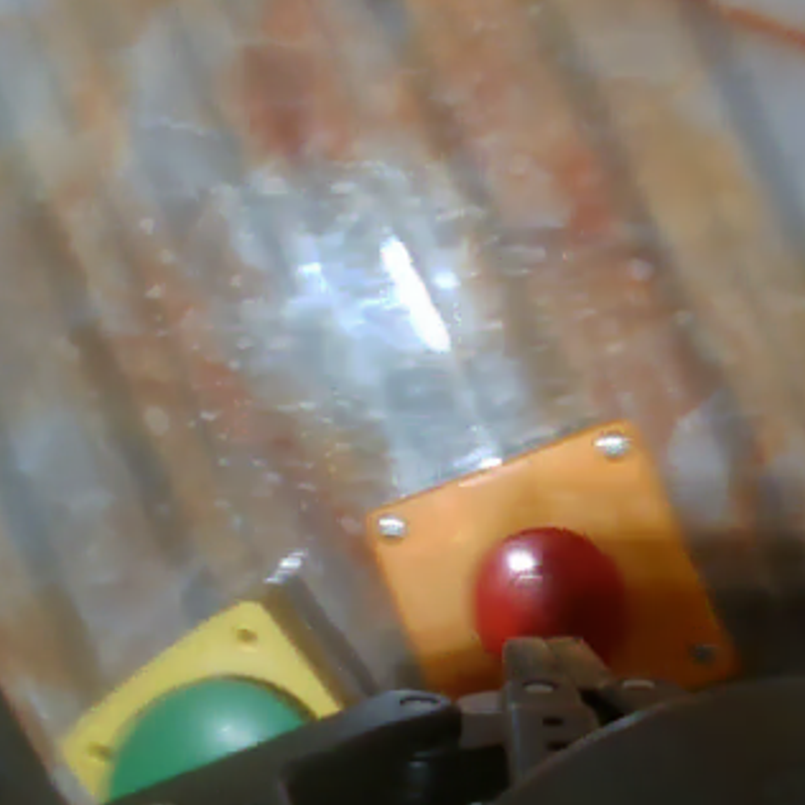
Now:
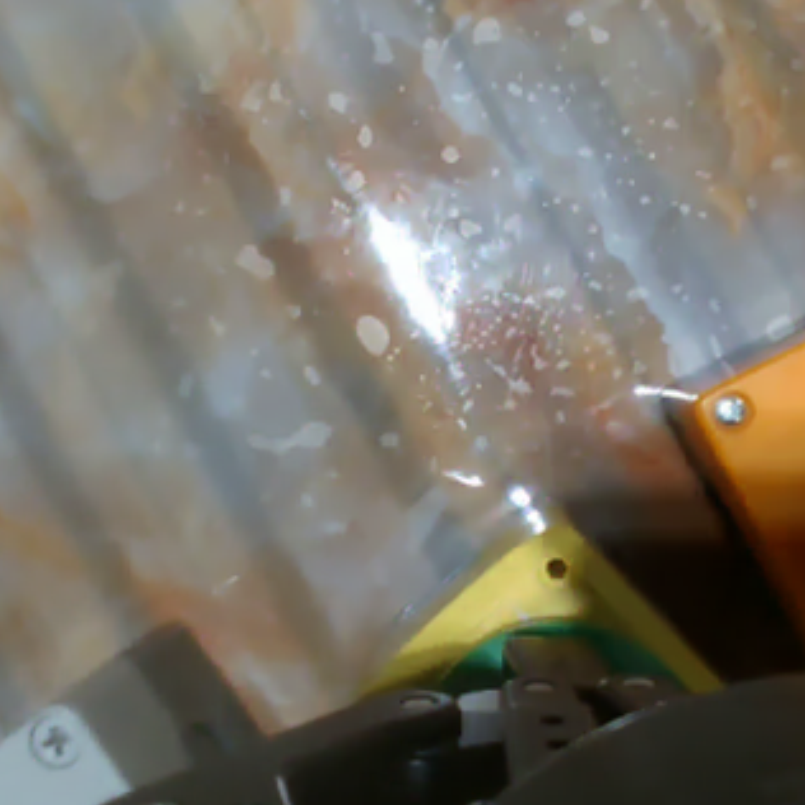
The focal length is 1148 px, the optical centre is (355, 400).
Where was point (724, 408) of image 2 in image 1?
[385, 525]
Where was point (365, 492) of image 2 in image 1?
[136, 550]
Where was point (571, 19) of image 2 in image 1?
[341, 186]
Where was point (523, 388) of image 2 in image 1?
[276, 480]
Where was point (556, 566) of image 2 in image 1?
[245, 634]
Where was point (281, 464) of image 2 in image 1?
[69, 518]
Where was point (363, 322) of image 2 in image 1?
[149, 409]
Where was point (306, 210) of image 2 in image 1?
[112, 309]
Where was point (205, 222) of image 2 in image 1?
[28, 310]
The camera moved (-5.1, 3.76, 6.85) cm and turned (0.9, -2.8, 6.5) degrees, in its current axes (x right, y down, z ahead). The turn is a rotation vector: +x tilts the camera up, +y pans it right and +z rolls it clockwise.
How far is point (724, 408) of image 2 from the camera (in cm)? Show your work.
In image 1: (385, 525)
Lens distortion: small
Corrected for the turn = (385, 525) rotated by (-0.9, 2.8, -6.5) degrees = (456, 536)
Disparity in x = 456 − 724 = -268 px
Pixels from centre = 456 − 355 = 101 px
Depth = (focal length × move right − pixels from centre × move ahead) ÷ disparity = (1148 × (-5.1) − 101 × 6.85) ÷ (-268) = (-5854.8 − 691.85) ÷ (-268) = -6546.65 ÷ (-268) = 24.4 cm
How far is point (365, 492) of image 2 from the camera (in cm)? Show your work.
In image 1: (136, 550)
Lens distortion: small
Corrected for the turn = (136, 550) rotated by (-0.9, 2.8, -6.5) degrees = (212, 588)
Disparity in x = 212 − 365 = -153 px
Pixels from centre = 212 − 355 = -143 px
Depth = (focal length × move right − pixels from centre × move ahead) ÷ disparity = (1148 × (-5.1) − (-143) × 6.85) ÷ (-153) = (-5854.8 − (-979.55)) ÷ (-153) = -4875.25 ÷ (-153) = 31.9 cm
